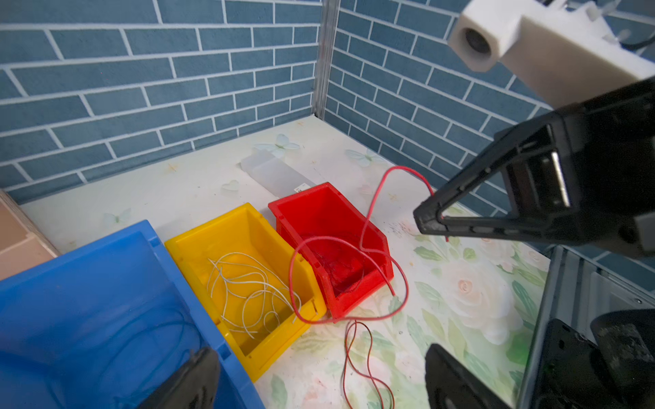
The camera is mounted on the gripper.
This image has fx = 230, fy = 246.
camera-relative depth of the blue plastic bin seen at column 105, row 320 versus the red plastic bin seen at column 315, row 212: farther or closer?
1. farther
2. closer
2
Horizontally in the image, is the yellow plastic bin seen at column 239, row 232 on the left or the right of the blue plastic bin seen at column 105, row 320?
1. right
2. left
1
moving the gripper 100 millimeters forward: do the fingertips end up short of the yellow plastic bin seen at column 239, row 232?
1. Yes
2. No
1
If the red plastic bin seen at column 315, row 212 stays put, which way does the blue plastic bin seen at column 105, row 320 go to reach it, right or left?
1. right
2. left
1
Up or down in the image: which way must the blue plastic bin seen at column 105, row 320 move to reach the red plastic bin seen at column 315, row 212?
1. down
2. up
2
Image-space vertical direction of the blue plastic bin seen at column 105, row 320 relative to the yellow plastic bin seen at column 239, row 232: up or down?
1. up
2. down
2
